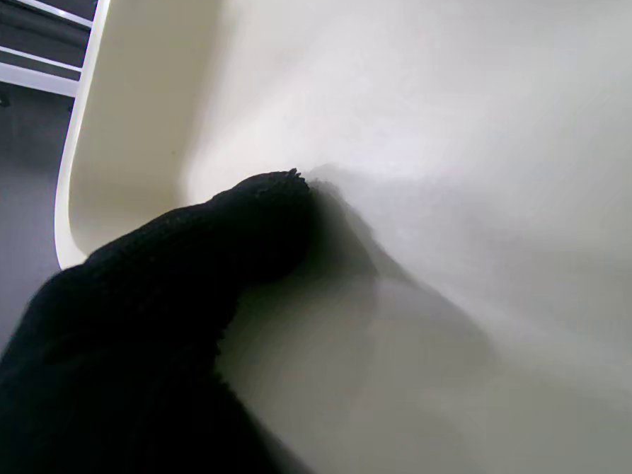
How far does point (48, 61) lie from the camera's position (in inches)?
118.24

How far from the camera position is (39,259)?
2698mm

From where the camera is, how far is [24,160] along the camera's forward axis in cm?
282.2

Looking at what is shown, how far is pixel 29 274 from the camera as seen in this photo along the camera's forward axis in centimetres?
262.1

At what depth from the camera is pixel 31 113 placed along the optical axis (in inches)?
116.70

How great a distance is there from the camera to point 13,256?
2.582 metres

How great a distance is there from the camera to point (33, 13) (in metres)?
2.831

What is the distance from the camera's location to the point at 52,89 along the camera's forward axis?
3114 mm

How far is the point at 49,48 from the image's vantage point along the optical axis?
3017 millimetres

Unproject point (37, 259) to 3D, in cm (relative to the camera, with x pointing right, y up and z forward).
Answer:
(-210.3, -16.8, 268.9)
